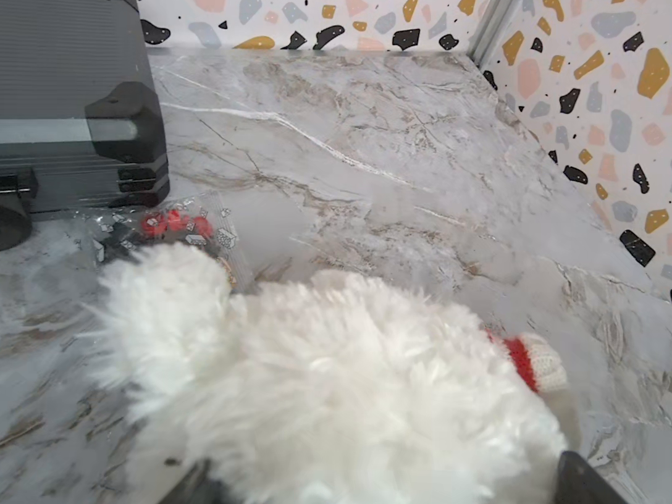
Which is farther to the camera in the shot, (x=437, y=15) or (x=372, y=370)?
(x=437, y=15)

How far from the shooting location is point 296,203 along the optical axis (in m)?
0.45

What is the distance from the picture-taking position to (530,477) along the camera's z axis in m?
0.09

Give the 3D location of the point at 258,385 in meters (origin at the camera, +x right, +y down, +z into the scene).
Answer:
(-0.017, 0.028, 0.096)

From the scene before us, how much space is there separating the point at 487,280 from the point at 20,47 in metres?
0.46

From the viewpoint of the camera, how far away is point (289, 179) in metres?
0.47

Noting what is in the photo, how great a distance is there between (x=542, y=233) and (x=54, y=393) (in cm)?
52.5

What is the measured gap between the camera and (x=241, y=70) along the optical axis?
1.814 feet

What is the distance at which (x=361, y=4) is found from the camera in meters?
0.63

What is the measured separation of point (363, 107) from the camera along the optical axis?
573 mm

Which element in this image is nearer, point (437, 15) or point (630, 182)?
point (630, 182)

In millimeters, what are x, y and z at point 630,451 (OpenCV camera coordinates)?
(292, 185, 380)

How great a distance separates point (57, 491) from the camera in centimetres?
28.3

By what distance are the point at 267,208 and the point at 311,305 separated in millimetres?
340

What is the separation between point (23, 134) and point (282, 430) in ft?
1.03

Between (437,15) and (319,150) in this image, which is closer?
(319,150)

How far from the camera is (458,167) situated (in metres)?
0.56
